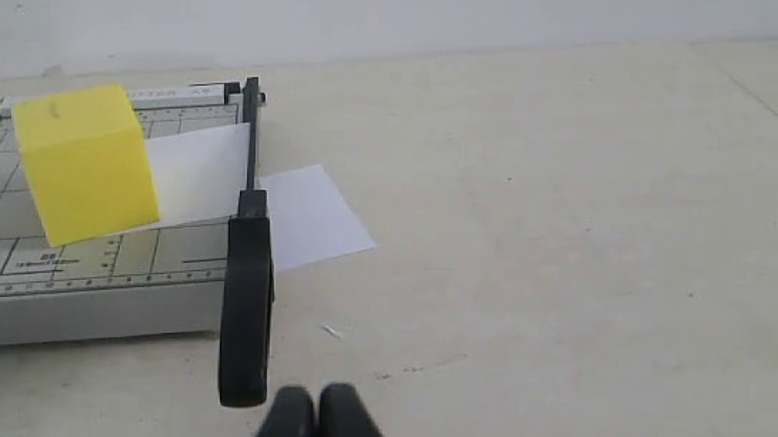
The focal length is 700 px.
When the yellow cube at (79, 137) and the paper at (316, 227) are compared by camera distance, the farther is the paper.
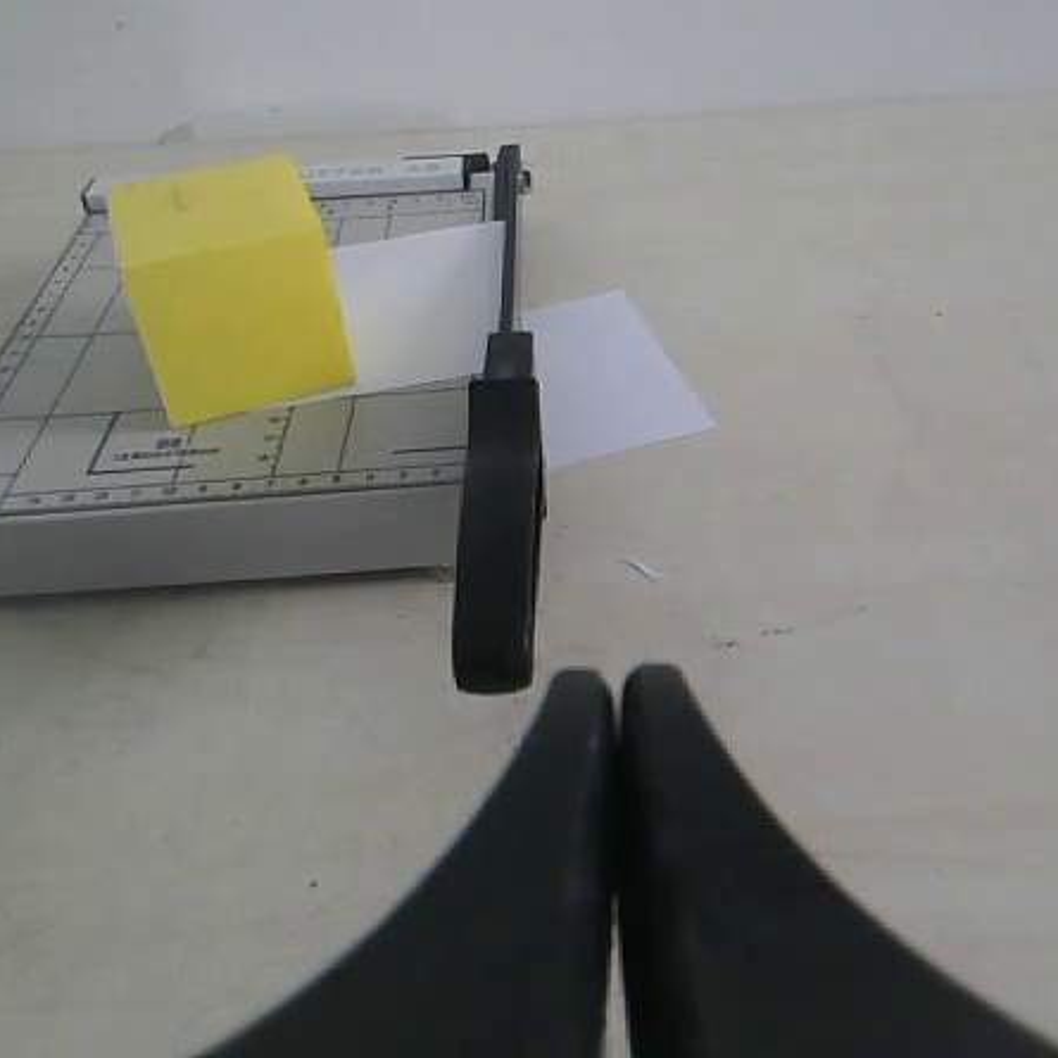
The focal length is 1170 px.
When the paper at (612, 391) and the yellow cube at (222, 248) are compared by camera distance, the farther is the paper.
